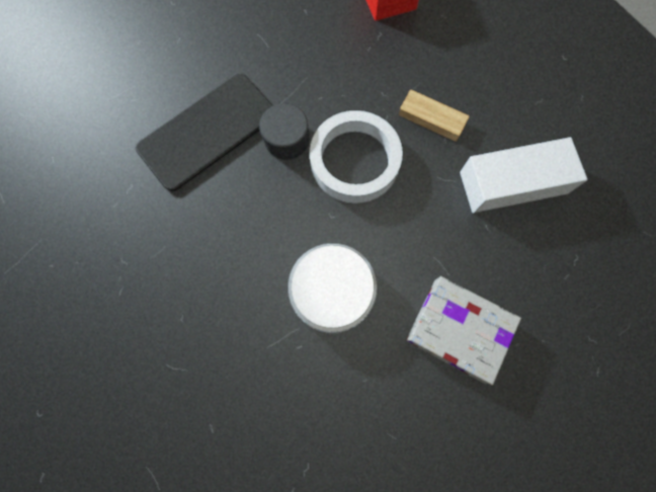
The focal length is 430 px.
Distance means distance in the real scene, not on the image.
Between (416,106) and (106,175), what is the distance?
35.4 centimetres

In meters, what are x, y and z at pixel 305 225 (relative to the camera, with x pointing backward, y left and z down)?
(-0.462, 0.024, -0.022)

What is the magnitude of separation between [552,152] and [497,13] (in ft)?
0.70

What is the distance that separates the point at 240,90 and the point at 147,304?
0.26 meters

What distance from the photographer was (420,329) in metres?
0.41

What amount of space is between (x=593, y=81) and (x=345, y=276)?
0.38 metres

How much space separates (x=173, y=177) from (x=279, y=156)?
0.12 metres

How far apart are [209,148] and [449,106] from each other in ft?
0.92

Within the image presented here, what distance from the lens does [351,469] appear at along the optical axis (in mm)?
402

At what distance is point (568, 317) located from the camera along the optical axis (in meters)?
0.43

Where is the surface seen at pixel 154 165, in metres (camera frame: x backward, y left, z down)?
(-0.474, 0.190, -0.088)

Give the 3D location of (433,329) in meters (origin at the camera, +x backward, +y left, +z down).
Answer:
(-0.406, -0.101, 0.080)

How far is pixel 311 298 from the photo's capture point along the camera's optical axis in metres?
0.41

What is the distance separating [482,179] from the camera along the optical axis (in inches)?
16.86

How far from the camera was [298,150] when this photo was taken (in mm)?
467

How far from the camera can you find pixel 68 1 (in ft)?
1.78

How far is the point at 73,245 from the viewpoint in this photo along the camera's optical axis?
0.46m

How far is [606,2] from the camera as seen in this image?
52.5 centimetres
